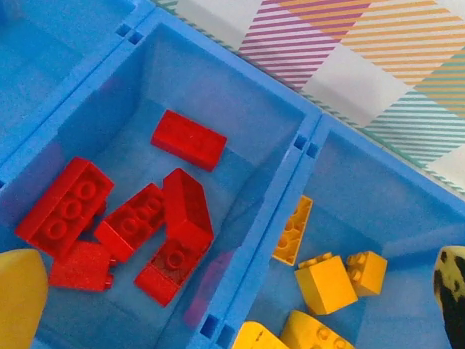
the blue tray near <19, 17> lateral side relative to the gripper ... Left
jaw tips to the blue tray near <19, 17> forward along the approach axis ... 0.317 metres
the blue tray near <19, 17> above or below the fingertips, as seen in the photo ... Above
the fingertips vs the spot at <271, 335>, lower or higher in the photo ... Higher
